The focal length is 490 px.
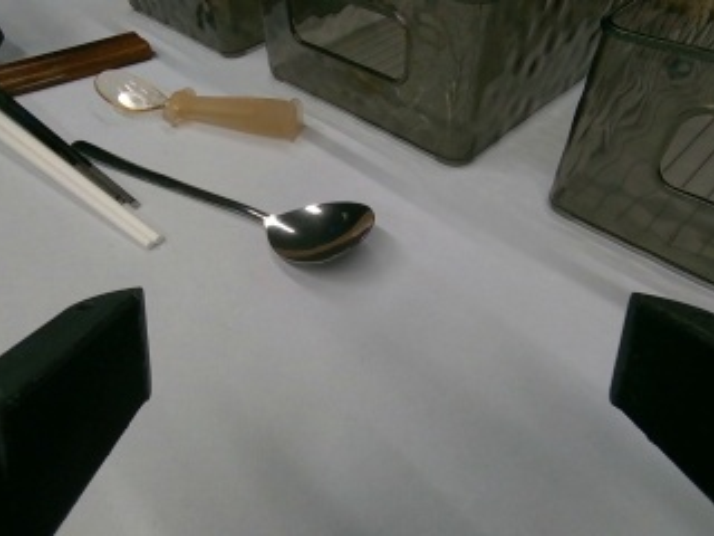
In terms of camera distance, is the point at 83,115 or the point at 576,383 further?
the point at 83,115

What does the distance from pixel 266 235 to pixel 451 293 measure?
3.19 inches

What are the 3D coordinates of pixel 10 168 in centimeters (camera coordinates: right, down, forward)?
(-18.5, -5.3, 24.7)

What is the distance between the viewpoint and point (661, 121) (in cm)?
16.8

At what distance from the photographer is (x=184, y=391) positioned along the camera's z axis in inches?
6.24

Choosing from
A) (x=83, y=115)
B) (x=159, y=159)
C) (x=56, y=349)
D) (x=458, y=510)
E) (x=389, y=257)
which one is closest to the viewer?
(x=56, y=349)

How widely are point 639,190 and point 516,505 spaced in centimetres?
12.3

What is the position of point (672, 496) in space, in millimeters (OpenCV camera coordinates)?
(85, 62, 135)

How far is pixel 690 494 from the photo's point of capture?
0.447ft

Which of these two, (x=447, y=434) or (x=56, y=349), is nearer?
(x=56, y=349)

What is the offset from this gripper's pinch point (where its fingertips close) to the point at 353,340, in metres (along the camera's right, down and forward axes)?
(-0.004, 0.019, 0.059)

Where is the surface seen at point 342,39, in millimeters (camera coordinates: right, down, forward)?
(-10, -147, 310)

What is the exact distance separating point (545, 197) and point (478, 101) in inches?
2.04

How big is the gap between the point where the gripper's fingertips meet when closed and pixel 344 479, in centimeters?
6.0

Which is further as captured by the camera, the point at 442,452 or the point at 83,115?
the point at 83,115

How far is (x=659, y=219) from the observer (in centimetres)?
18.7

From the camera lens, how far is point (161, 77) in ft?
1.007

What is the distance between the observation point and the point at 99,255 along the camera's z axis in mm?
202

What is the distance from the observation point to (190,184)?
0.232 meters

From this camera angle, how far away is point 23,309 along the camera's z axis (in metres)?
0.184

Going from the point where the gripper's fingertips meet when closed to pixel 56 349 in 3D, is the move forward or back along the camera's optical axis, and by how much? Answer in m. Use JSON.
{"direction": "back", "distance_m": 0.050}

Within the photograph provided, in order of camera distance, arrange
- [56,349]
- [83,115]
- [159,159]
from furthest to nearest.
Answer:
[83,115] → [159,159] → [56,349]

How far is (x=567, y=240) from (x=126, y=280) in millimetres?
181

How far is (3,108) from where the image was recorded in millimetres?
275

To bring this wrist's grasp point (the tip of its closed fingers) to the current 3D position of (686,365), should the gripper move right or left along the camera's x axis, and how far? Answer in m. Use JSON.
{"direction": "right", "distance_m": 0.049}

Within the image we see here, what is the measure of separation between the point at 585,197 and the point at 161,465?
0.185m

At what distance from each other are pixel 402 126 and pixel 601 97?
0.093 meters
